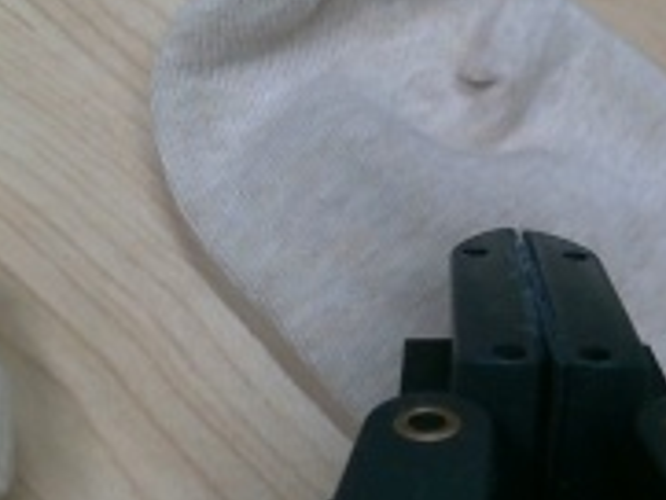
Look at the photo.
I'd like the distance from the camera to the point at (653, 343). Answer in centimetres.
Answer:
I'd say 9.5 cm.
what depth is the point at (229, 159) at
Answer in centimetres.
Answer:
That's 10.8 cm.
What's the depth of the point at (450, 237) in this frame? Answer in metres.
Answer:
Somewhere near 0.102 m.
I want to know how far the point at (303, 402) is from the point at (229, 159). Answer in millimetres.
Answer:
It comes to 33 mm.
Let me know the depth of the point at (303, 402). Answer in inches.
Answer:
Somewhere near 4.2 in.
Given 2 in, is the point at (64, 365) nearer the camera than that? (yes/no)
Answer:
no
